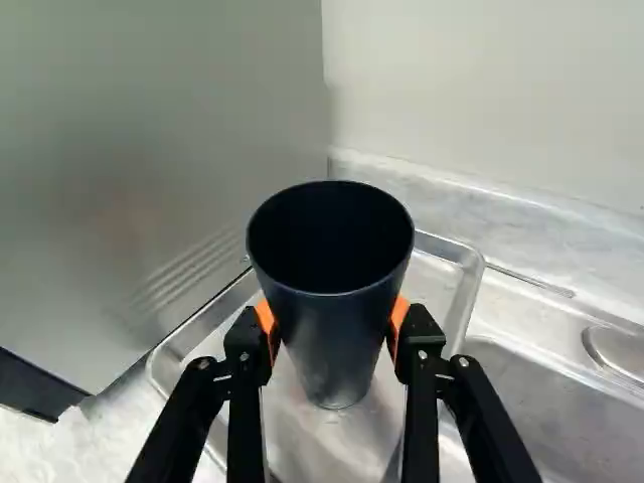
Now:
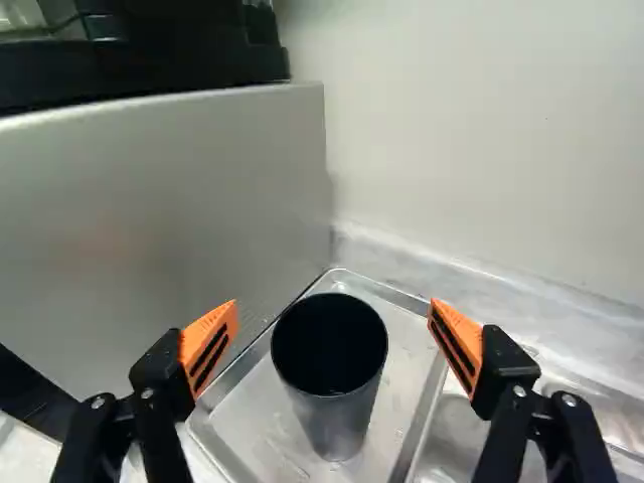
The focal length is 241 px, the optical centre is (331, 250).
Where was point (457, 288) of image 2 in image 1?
[482, 221]
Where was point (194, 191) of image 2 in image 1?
[114, 21]
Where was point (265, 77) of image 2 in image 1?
out of view
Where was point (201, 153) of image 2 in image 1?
out of view
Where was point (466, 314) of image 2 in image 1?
[489, 254]
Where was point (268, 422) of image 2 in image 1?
hidden
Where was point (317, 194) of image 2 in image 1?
[310, 95]
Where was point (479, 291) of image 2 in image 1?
[510, 223]
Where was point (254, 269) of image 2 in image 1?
[226, 181]
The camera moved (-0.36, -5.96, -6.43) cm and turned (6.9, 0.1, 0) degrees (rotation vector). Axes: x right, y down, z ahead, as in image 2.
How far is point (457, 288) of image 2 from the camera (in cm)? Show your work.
In image 1: (482, 221)
Lens distortion: small
With the camera's turn undone = (482, 221) rotated by (-6.9, -0.1, 0) degrees = (480, 250)
Disparity in y = 250 − 288 = -38 px
Pixels from centre = 250 − 250 = 0 px
Depth = (focal length × move down − pixels from centre × move ahead) / disparity = (241 × (-5.96) − 0 × (-6.43)) / (-38) = (-1436.36 − 0) / (-38) = -1436.36 / (-38) = 37.8 cm
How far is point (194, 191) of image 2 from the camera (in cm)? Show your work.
In image 1: (114, 21)
Lens distortion: too large to triangulate
Estimated depth ≈ 20.3 cm
